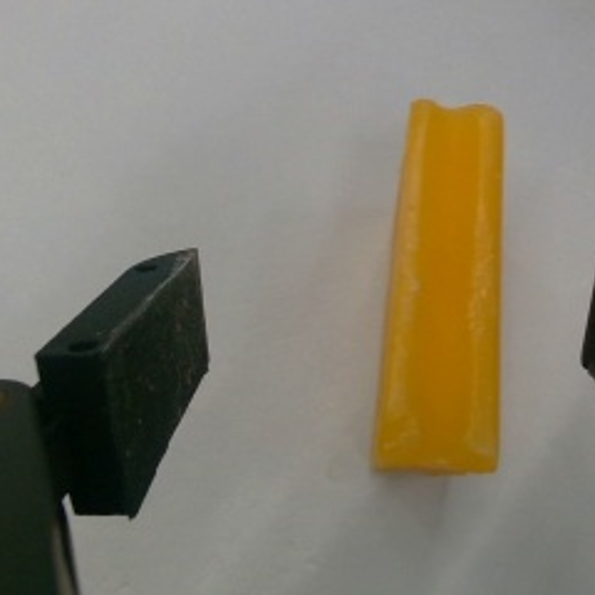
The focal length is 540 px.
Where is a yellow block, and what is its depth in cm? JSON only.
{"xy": [445, 286], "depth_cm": 14.2}
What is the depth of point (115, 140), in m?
0.237
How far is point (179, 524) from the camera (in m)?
0.184
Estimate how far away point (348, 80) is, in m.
0.247
